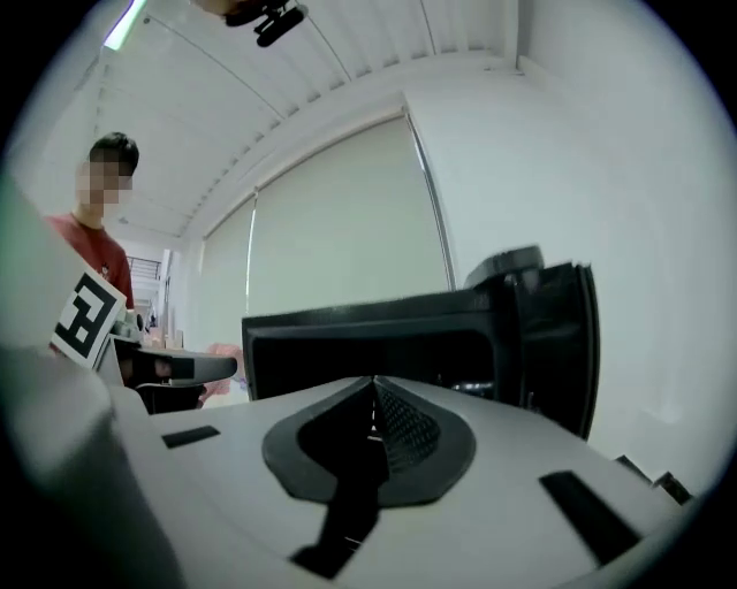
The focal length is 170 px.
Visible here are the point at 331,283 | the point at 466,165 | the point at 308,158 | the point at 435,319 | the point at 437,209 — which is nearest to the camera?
the point at 435,319

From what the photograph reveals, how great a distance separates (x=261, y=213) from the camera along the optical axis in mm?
1541

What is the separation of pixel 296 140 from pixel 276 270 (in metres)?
1.267

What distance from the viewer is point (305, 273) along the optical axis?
1.208 meters

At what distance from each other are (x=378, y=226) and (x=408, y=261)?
0.979ft

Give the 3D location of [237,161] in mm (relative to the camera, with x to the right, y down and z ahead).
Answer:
(-1586, -1540, 1456)

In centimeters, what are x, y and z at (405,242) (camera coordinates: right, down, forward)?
(19.0, -28.2, 95.3)

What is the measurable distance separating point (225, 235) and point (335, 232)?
1898mm

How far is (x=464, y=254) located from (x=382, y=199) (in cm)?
66.3

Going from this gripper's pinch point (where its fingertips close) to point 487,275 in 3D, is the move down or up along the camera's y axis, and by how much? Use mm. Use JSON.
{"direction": "up", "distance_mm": 63}

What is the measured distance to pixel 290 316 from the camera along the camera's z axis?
20.6cm

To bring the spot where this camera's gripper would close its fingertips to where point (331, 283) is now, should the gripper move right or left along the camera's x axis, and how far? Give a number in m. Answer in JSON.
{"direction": "left", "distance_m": 0.262}

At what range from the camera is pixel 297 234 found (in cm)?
128.3

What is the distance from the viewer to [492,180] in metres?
0.601

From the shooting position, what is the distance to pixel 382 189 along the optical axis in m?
1.036

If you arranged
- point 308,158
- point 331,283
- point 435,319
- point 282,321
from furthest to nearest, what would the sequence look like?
point 308,158 > point 331,283 > point 282,321 > point 435,319

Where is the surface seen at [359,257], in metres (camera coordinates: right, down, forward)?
(-0.076, -0.214, 1.054)

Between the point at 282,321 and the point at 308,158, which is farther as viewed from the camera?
the point at 308,158

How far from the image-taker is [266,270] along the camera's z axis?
4.582 ft

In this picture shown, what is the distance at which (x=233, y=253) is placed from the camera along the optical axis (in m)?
1.700

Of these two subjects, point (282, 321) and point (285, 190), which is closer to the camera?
point (282, 321)

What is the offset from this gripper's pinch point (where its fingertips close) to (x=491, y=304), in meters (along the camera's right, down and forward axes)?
(0.100, -0.043, 0.014)

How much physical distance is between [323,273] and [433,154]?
954 millimetres

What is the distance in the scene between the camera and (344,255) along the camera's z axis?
109.3 centimetres

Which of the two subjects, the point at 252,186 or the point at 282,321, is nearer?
the point at 282,321

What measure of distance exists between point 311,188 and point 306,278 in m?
0.783

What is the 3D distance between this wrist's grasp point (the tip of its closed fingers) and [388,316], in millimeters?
61
